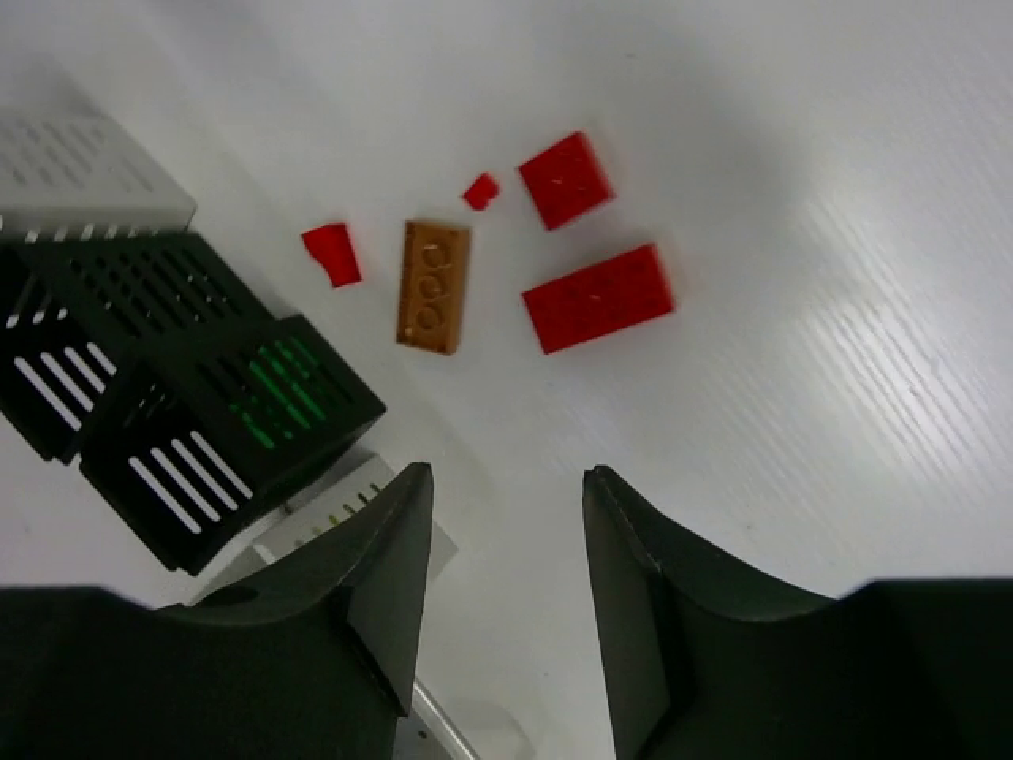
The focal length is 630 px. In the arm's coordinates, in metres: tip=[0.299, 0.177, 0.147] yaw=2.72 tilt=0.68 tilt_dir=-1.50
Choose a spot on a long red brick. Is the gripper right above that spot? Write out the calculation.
Long red brick: pixel (597, 295)
Spot straight below the gripper: (630, 347)
Offset right in the image ≈ -0.013 m
Offset up in the image ≈ 0.026 m
Image right, in the arm's axes = (cos(yaw), sin(yaw)) = (cos(2.72), sin(2.72)) = (-0.912, 0.409)
Image up, in the arm's axes = (-sin(yaw), cos(yaw)) = (-0.409, -0.912)
Move = offset right × image right + offset up × image up = -0.013 × (-0.912, 0.409) + 0.026 × (-0.409, -0.912) = (0.001, -0.029) m
Target = tip + move = (0.299, 0.177) + (0.001, -0.029) = (0.300, 0.148) m
Length of the move = √(0.001² + (-0.029)²) = 0.029 m
Lined up (within 0.02 m)? 0.029 ≥ 0.02, so no
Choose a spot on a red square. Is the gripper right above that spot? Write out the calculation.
Red square: pixel (565, 179)
Spot straight below the gripper: (630, 347)
Offset right in the image ≈ -0.029 m
Offset up in the image ≈ 0.076 m
Image right, in the arm's axes = (cos(yaw), sin(yaw)) = (cos(2.72), sin(2.72)) = (-0.912, 0.409)
Image up, in the arm's axes = (-sin(yaw), cos(yaw)) = (-0.409, -0.912)
Move = offset right × image right + offset up × image up = -0.029 × (-0.912, 0.409) + 0.076 × (-0.409, -0.912) = (-0.005, -0.081) m
Target = tip + move = (0.299, 0.177) + (-0.005, -0.081) = (0.294, 0.096) m
Length of the move = √((-0.005)² + (-0.081)²) = 0.081 m
Lined up (within 0.02 m)? 0.081 ≥ 0.02, so no
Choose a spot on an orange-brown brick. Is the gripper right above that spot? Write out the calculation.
Orange-brown brick: pixel (434, 287)
Spot straight below the gripper: (630, 347)
Offset right in the image ≈ -0.099 m
Offset up in the image ≈ 0.026 m
Image right, in the arm's axes = (cos(yaw), sin(yaw)) = (cos(2.72), sin(2.72)) = (-0.912, 0.409)
Image up, in the arm's axes = (-sin(yaw), cos(yaw)) = (-0.409, -0.912)
Move = offset right × image right + offset up × image up = -0.099 × (-0.912, 0.409) + 0.026 × (-0.409, -0.912) = (0.080, -0.064) m
Target = tip + move = (0.299, 0.177) + (0.080, -0.064) = (0.379, 0.113) m
Length of the move = √(0.080² + (-0.064)²) = 0.102 m
Lined up (within 0.02 m)? 0.102 ≥ 0.02, so no
